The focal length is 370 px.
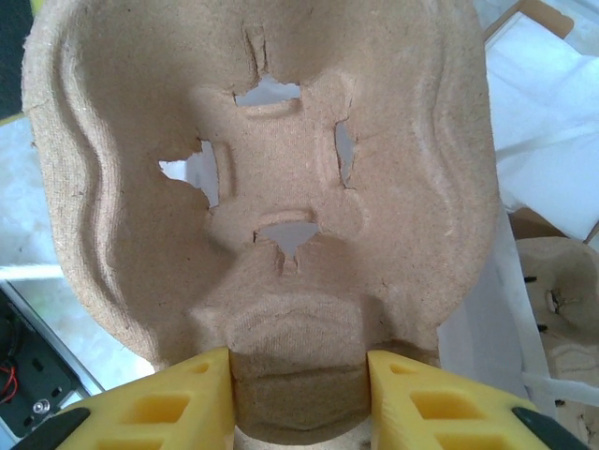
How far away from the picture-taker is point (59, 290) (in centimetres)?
39.8

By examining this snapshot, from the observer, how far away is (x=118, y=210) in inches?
3.26

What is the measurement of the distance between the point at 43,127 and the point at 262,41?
5.4cm

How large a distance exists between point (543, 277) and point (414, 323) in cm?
32.0

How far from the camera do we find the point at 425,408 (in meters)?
0.071

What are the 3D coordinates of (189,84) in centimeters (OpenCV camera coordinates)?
(-3.0, -3.9, 10.0)

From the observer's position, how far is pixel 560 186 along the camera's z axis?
0.356 metres

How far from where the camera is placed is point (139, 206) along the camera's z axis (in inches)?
3.49

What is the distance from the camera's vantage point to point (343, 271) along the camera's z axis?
0.103m

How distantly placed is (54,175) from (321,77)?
7.1cm

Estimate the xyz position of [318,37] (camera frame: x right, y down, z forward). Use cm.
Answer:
(0.5, -5.0, 9.5)

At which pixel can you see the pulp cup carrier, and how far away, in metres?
(282, 187), 0.110 metres

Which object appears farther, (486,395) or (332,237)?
(332,237)

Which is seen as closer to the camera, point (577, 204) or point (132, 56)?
point (132, 56)

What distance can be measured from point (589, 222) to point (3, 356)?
58.6 centimetres

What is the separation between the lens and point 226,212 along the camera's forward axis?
0.364ft

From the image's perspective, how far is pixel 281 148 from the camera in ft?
0.355

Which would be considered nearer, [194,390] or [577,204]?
[194,390]
